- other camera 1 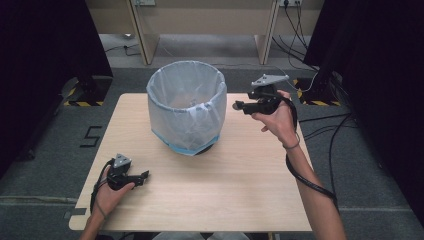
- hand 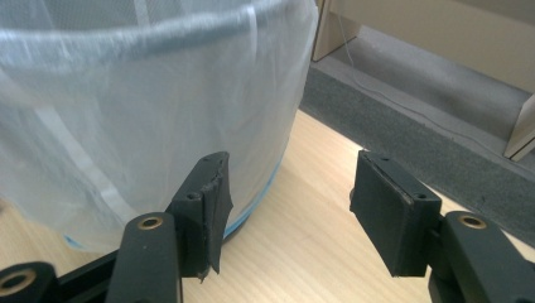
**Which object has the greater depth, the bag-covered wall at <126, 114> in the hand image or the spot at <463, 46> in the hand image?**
spot at <463, 46> in the hand image

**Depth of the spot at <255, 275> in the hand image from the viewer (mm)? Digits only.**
306

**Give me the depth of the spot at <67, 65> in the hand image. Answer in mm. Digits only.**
95

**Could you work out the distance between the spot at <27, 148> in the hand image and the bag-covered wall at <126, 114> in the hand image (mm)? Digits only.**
44

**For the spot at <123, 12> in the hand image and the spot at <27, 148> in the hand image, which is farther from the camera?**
spot at <123, 12> in the hand image

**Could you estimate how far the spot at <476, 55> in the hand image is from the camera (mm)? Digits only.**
1158

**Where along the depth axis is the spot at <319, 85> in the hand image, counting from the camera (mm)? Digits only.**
1576

